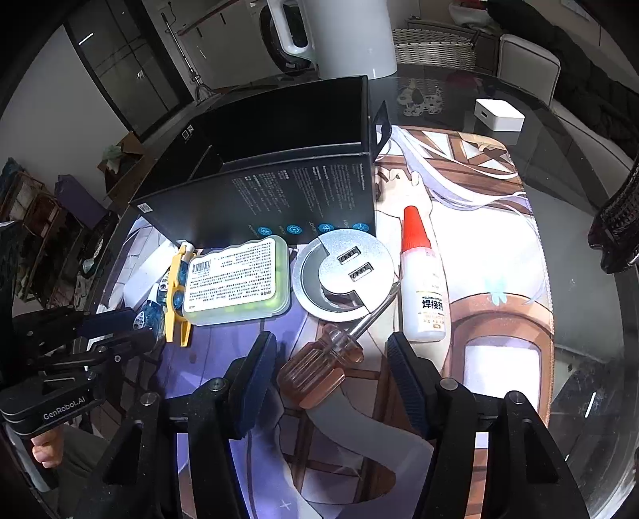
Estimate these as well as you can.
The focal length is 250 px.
which one closer to camera, the open black box at (279,191) or the green pill case at (239,279)? Reply in plain English. The open black box is closest.
which one closer to camera, the amber-handled screwdriver at (319,363) or the yellow clip at (170,307)? Reply in plain English. The amber-handled screwdriver is closest.
which one closer to camera, the round silver USB hub at (343,275) or the small white charger at (499,116)? Reply in plain English. The round silver USB hub is closest.
